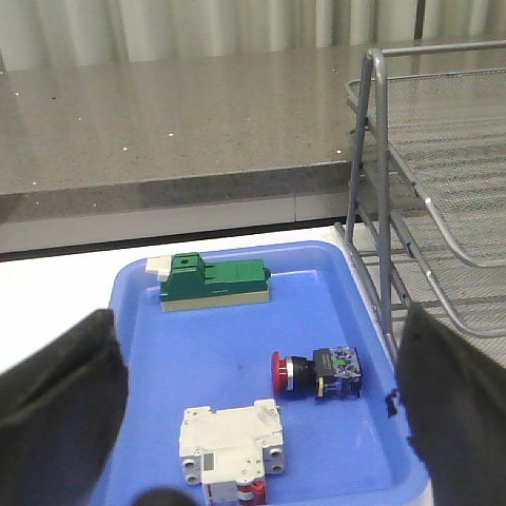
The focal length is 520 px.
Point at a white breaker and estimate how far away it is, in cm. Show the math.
Pixel: (229, 447)
Opposite edges: (181, 460), (282, 449)
Span in pixels = sqrt((282 - 181)**2 + (460 - 449)**2) = 102 px
Physical span ~ 7.3 cm
Depth = focal length * physical span / span in pixels = 520 * 7.3 / 102 = 37.2 cm
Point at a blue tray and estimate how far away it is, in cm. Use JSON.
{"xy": [198, 357], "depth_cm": 50.1}
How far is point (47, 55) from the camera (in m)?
1.112
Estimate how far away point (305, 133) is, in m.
0.735
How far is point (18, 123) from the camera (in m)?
0.831
